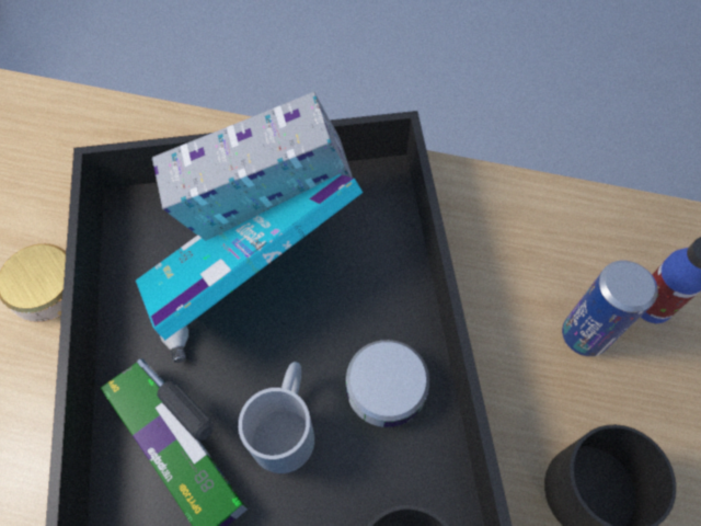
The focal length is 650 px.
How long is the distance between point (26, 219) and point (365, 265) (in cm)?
41.5

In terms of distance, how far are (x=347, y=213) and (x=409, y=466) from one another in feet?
1.00

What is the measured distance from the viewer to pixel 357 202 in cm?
79.7

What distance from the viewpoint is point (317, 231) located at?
2.556ft

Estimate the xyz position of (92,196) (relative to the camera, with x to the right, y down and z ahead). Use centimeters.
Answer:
(-30.1, -7.7, 76.4)

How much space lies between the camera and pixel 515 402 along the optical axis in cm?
68.6

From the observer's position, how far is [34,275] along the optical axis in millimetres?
720

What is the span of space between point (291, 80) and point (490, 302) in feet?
3.72

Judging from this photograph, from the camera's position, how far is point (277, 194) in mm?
673

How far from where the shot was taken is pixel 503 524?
563 millimetres

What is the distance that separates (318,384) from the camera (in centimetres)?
69.4

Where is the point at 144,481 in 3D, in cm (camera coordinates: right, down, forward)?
(-20.5, 21.7, 65.1)

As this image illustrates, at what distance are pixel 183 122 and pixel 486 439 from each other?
21.87 inches

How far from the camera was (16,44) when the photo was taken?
176.1cm

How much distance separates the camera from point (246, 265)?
0.62 meters

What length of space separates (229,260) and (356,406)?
19.2 centimetres

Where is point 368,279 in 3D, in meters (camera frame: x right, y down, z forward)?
(0.021, 0.019, 0.750)

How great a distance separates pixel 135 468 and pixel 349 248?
33.0cm
